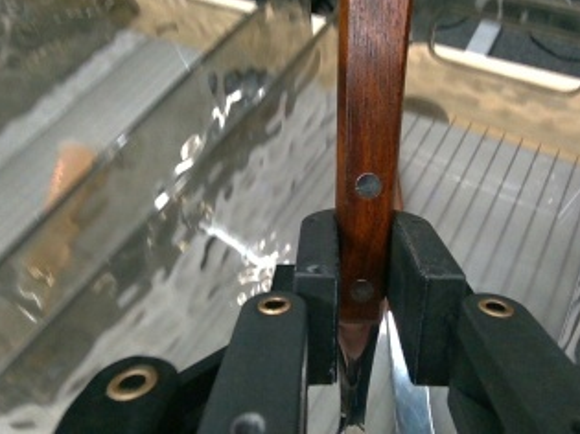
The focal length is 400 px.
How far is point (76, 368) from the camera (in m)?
0.183
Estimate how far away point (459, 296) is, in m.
0.070
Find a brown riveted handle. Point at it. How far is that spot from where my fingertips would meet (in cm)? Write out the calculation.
Where the fingertips would meet: pixel (353, 236), depth ≈ 11.2 cm
Brown riveted handle: pixel (374, 13), depth ≈ 7.1 cm
Ahead = object depth - fingertip depth = 7.1 - 11.2 = -4.1 cm
Right of the fingertips ≈ 0.1 cm
Down from the fingertips ≈ -4.2 cm
Total distance = √(ahead² + right² + down²) = √((-4.1)² + 0.1² + (-4.2)²) = 5.9 cm
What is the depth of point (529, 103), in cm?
22.3
